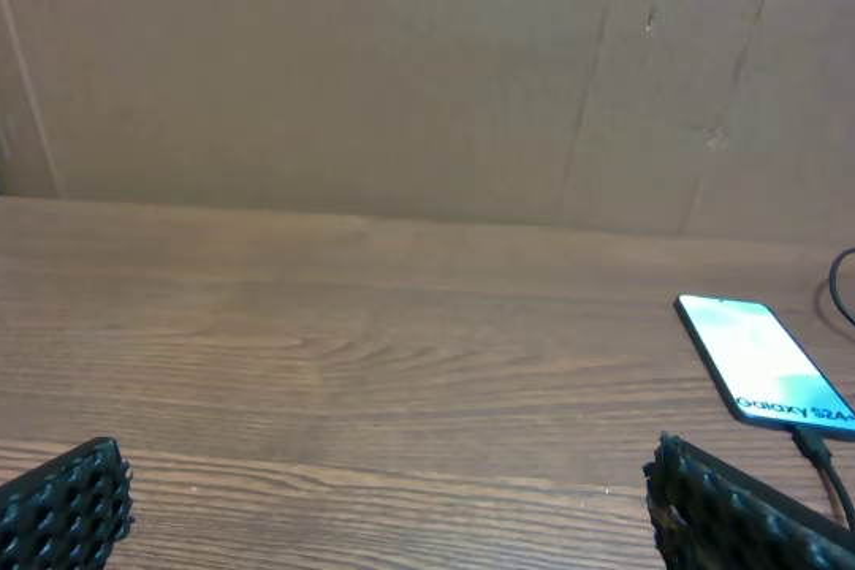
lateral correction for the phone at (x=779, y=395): Right 28 cm.
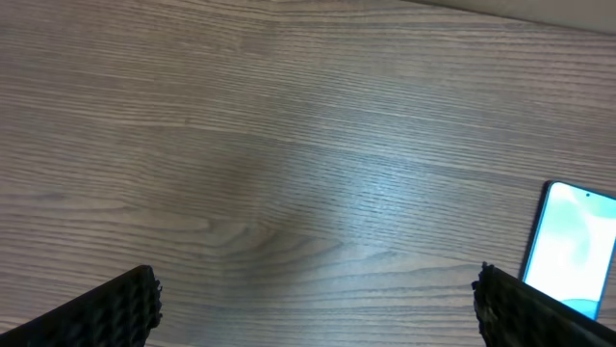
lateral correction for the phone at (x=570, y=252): Right 25 cm.
